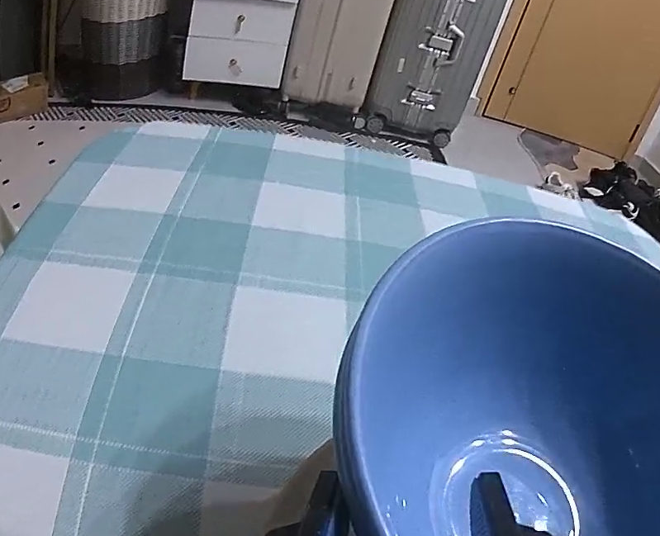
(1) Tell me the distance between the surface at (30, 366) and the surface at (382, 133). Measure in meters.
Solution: Roughly 2.09m
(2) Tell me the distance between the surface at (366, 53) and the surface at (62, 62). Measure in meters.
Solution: Roughly 1.51m
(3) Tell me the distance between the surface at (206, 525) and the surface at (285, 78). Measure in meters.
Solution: Roughly 2.10m
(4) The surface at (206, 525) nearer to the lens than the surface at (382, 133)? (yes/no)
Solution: Yes
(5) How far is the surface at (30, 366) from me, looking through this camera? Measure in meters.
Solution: Roughly 0.35m
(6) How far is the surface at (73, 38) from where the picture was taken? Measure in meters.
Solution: Roughly 2.12m
